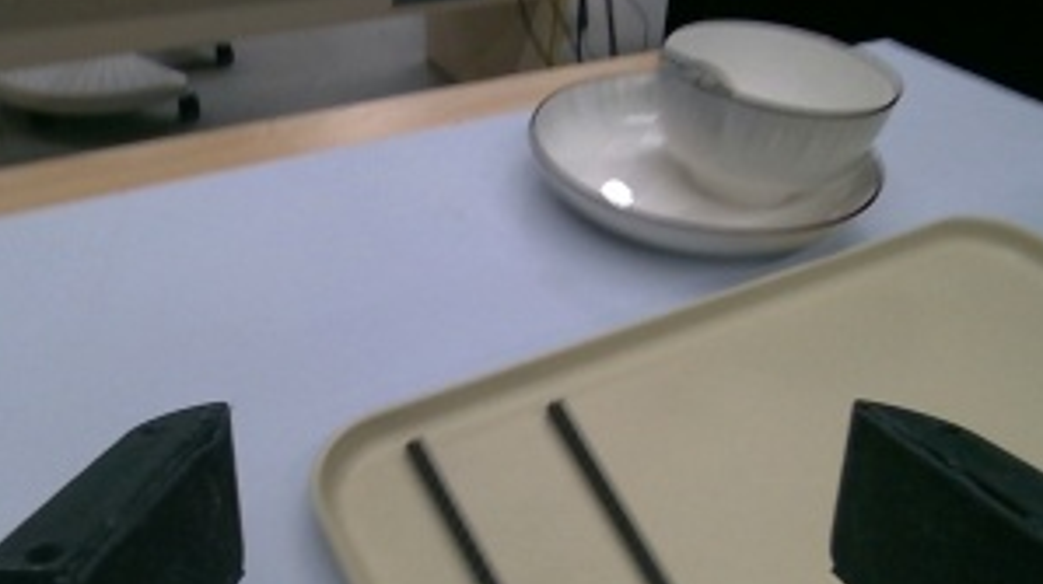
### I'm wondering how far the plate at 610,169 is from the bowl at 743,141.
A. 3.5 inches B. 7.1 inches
A

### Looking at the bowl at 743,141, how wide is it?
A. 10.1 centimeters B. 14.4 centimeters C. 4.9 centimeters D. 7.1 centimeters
A

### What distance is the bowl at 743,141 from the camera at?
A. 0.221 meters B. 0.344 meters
B

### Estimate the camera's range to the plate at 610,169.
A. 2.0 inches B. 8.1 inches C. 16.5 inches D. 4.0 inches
C

